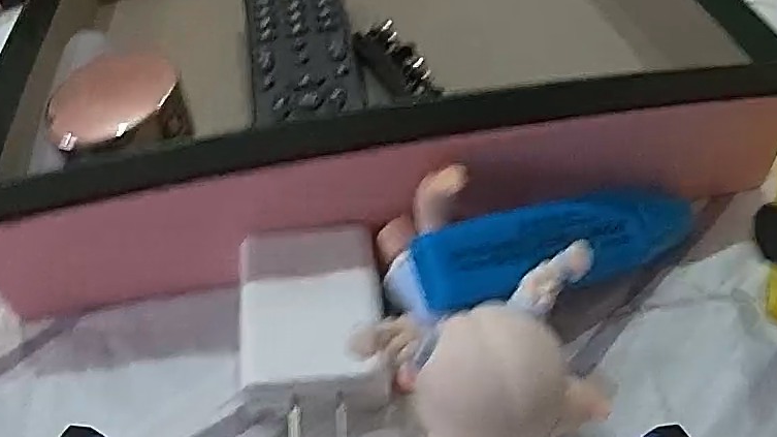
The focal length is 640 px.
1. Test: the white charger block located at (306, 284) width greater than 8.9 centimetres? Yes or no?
No.
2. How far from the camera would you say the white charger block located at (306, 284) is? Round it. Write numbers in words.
Eighteen centimetres.
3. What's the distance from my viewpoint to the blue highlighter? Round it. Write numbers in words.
Sixteen centimetres.
